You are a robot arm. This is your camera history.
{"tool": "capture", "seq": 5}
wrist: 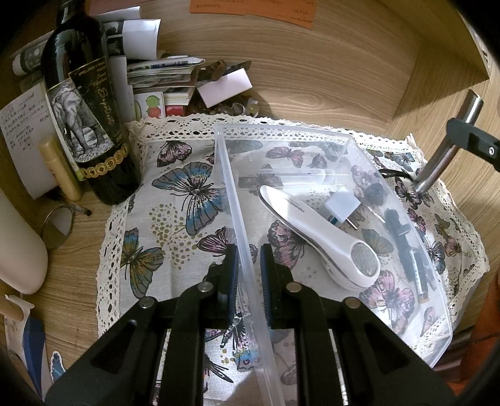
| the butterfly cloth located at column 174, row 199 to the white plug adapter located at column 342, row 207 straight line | 177 mm. |
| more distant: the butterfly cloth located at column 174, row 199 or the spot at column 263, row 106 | The spot at column 263, row 106. |
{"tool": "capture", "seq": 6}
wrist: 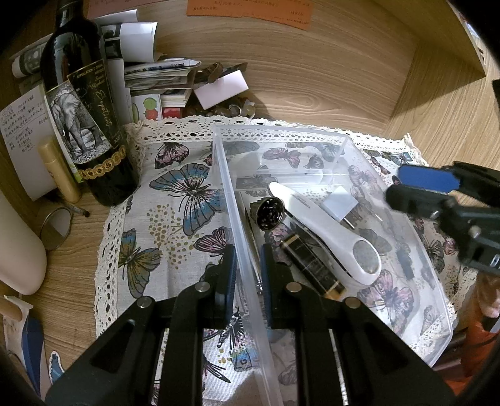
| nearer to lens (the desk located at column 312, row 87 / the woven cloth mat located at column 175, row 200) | The woven cloth mat. |
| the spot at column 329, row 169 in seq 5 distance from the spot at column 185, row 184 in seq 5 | 182 mm. |
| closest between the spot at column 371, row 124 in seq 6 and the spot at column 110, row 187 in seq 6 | The spot at column 110, row 187 in seq 6. |
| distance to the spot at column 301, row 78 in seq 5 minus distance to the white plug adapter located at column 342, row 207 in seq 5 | 119 mm. |
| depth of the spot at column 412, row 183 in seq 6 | 115 mm. |
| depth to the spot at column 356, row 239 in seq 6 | 154 mm. |
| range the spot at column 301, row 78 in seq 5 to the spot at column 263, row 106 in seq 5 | 95 mm. |
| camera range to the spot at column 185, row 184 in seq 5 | 211 mm. |
